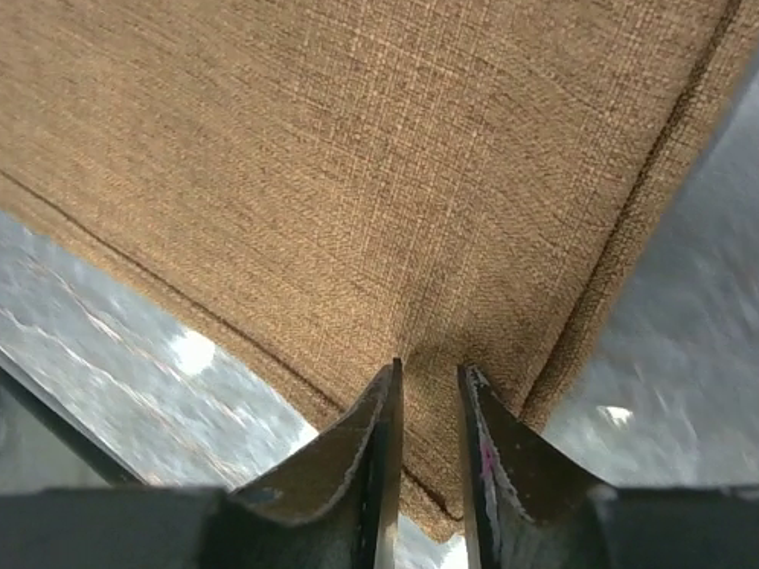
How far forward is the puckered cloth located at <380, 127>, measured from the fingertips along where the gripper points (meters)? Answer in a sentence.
Looking down the gripper's axis, the fingertips are behind the puckered cloth located at <380, 127> by 0.036 m.
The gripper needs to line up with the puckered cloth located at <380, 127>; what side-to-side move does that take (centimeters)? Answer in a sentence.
Taken left-right from the claw, the puckered cloth located at <380, 127> is located 1.1 cm left.
